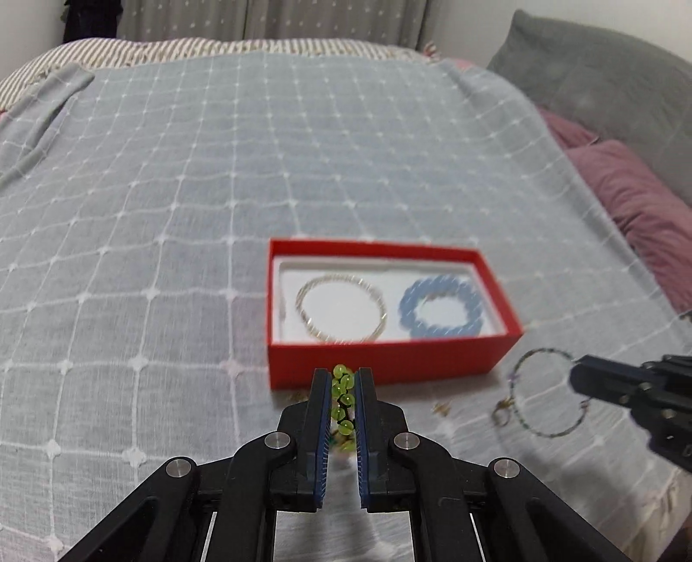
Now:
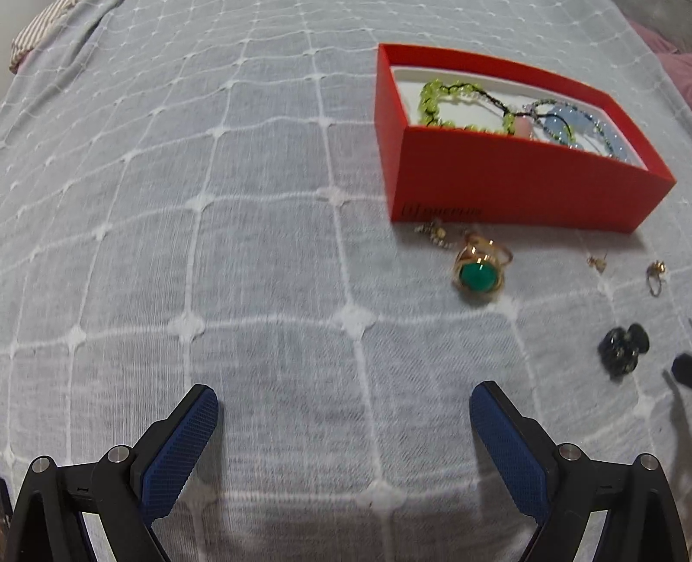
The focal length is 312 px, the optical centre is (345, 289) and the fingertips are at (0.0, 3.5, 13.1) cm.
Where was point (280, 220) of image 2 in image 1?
[193, 386]
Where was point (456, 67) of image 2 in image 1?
[335, 253]
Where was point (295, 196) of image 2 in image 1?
[204, 367]
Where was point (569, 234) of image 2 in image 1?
[419, 387]
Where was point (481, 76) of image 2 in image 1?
[357, 259]
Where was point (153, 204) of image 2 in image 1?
[104, 354]
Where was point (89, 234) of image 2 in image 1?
[54, 366]
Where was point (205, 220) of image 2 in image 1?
[142, 379]
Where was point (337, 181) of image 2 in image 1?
[235, 354]
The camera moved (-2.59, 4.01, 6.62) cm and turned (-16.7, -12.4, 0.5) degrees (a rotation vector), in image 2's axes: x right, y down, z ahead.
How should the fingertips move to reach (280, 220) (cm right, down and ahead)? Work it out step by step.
Match in image 1: (193, 386)
Lens distortion: too large to triangulate
Depth by eye ≈ 14.1 cm
Right of the camera ≈ -3.1 cm
Down from the camera ≈ -3.2 cm
Offset = (right, down, depth) - fingertips = (-3.1, -3.2, 14.1) - (0.0, 3.5, 13.1) = (-3.1, -6.7, 1.0) cm
Would the fingertips close on that exact spot? no
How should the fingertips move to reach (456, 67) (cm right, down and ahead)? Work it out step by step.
Match in image 1: (335, 253)
Lens distortion: too large to triangulate
Depth by eye ≈ 14.0 cm
Right of the camera ≈ 6.5 cm
Down from the camera ≈ -13.0 cm
Offset = (right, down, depth) - fingertips = (6.5, -13.0, 14.0) - (0.0, 3.5, 13.1) = (6.5, -16.5, 0.9) cm
Would the fingertips close on that exact spot? no
